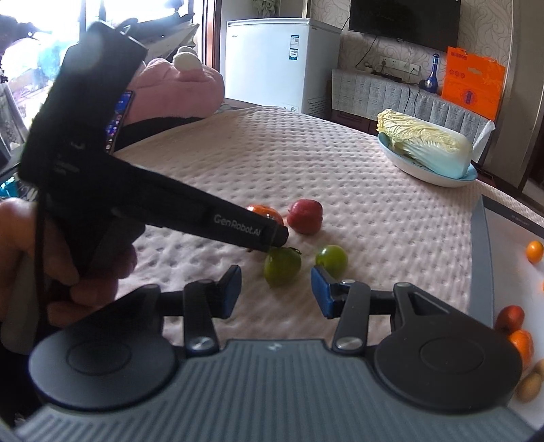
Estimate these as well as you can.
**Question:** Suppose a hand passes sideways just in front of the lens, blocking the green fruit @ (284,263) later than the pink plush. From which side, right or left, did it enter?
(a) right (b) left
**Answer:** b

**Question:** To shift a zoomed-in viewing window from the green fruit @ (284,263) over to the pink plush, would the window move left or right?
(a) left (b) right
**Answer:** a

**Question:** Which way should the camera turn, right or left, for the orange box @ (475,96) to still be visible after whatever is at the centre of the current view has left the frame?
(a) left (b) right
**Answer:** b

**Question:** With equal real widths, which would appear wider in the image: the green fruit @ (284,263) or the pink plush?
(a) the green fruit (b) the pink plush
**Answer:** a

